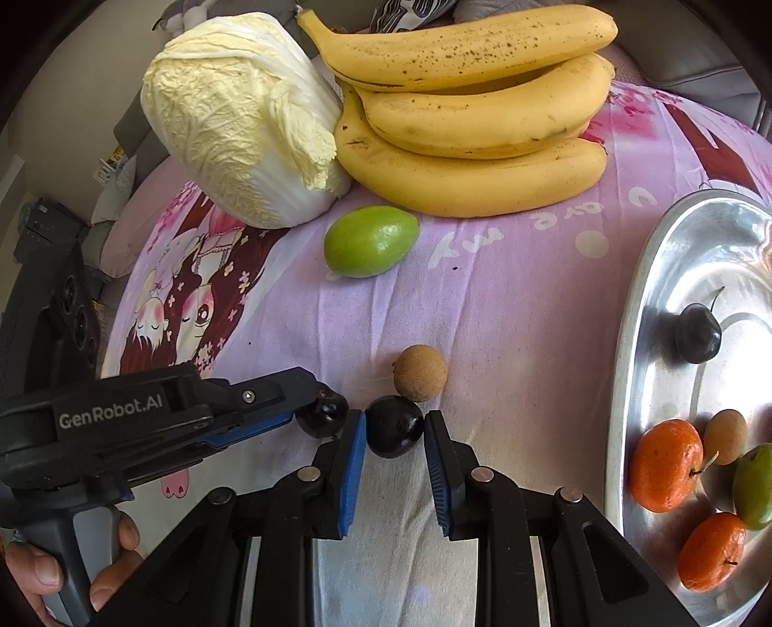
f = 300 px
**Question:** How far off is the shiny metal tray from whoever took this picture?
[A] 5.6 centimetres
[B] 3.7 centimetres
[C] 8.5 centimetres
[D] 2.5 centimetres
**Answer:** [C]

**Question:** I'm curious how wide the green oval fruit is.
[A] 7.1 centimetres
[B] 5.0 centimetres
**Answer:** [B]

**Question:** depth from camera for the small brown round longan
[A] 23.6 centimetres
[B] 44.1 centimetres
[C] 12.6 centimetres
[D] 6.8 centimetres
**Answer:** [C]

